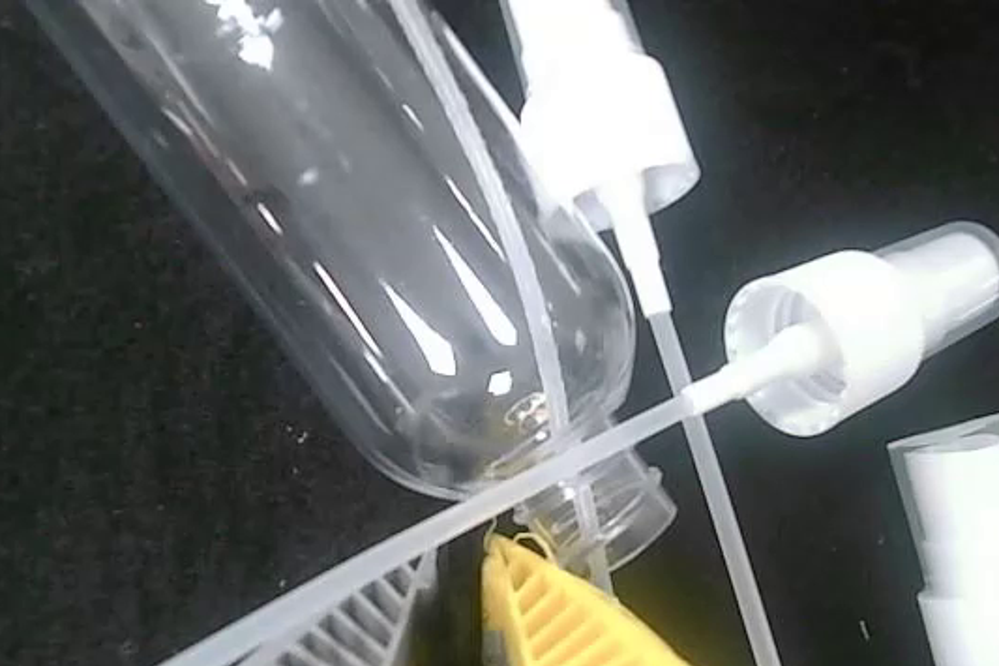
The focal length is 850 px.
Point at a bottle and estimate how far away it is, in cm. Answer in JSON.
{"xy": [293, 122], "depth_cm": 10.4}
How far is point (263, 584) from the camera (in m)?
0.135
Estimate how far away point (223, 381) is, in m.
0.137
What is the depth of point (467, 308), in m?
0.105
